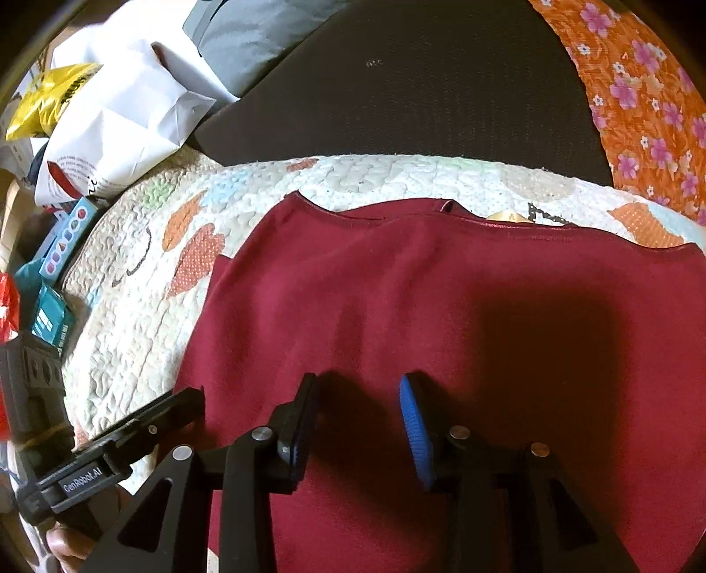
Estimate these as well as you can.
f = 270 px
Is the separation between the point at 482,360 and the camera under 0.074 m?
Nope.
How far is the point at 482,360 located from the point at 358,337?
60 mm.
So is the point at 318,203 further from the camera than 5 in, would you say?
Yep.
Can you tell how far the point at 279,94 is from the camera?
263 mm.
